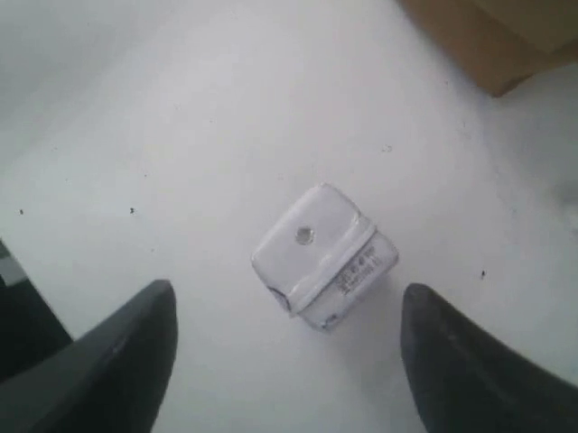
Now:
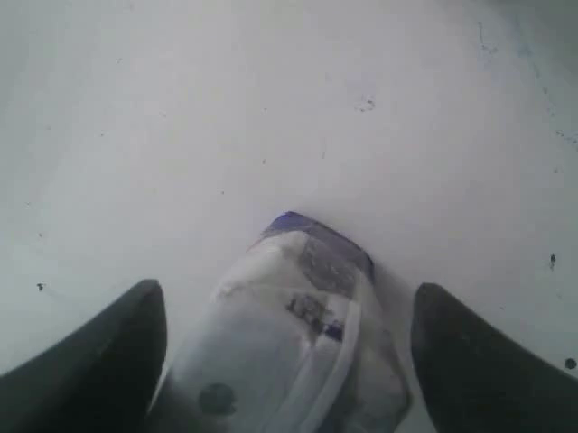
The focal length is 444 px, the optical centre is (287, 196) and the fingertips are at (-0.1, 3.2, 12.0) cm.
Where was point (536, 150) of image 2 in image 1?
[482, 202]
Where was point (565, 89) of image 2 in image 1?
[506, 171]
